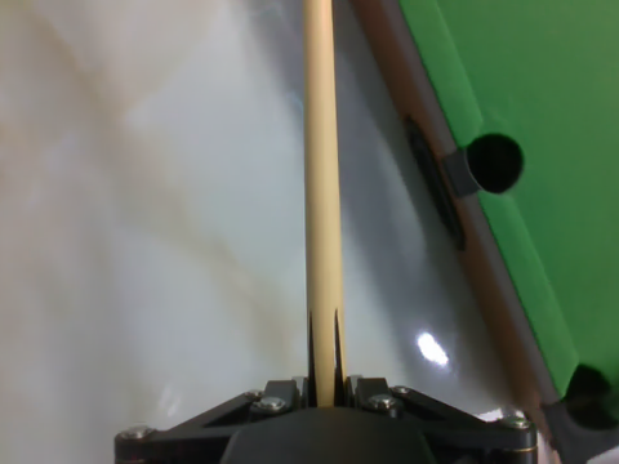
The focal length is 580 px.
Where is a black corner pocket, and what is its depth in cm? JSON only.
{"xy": [494, 152], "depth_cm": 33.7}
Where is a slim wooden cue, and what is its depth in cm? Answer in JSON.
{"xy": [323, 201], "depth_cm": 16.5}
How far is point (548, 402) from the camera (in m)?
0.330
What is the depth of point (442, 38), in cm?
30.9
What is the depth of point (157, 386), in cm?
38.9
